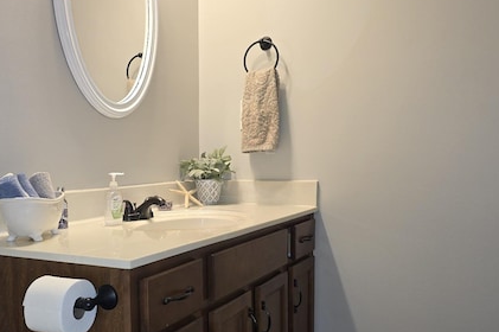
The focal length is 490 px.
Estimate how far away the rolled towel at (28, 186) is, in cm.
131.6
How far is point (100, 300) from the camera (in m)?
1.054
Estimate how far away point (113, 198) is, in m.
1.650
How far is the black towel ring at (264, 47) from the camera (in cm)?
217.0
